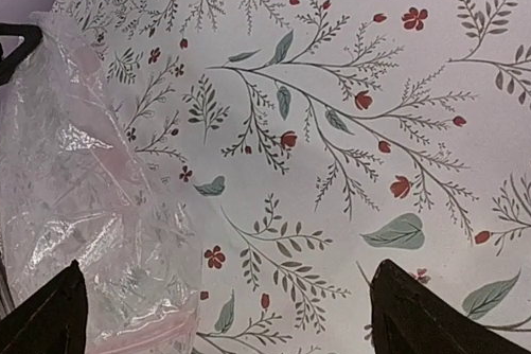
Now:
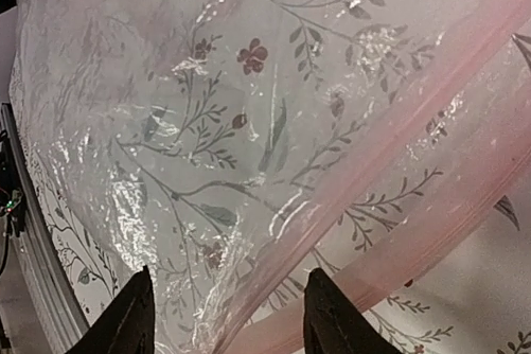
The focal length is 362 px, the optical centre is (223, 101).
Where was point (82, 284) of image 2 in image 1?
out of view
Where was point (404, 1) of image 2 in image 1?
[313, 249]
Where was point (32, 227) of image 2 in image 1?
[5, 313]
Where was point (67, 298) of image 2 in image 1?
out of view
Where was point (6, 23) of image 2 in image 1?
out of view
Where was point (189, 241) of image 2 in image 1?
out of view
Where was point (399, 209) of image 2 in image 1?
out of view
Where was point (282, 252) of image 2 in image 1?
out of view
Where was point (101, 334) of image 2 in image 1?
on the gripper
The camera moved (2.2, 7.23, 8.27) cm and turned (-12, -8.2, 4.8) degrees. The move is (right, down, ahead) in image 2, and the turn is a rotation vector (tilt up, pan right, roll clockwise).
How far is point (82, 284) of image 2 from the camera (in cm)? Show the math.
In image 1: out of view, so can't triangulate
Depth by eye ≈ 28.0 cm
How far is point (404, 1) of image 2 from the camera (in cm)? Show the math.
In image 1: (313, 249)
Lens distortion: too large to triangulate
Depth by eye ≈ 11.0 cm
